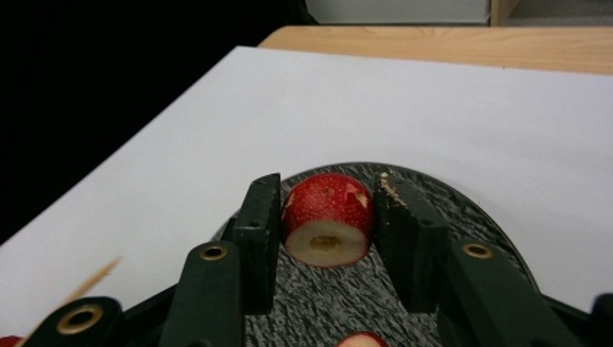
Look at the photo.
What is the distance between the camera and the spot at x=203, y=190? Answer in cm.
32.0
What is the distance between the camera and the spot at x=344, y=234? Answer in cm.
9.4
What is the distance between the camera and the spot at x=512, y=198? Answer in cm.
19.5
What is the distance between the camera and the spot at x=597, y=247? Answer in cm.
16.3
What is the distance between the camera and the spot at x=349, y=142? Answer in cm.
28.2
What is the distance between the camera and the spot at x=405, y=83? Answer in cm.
30.4
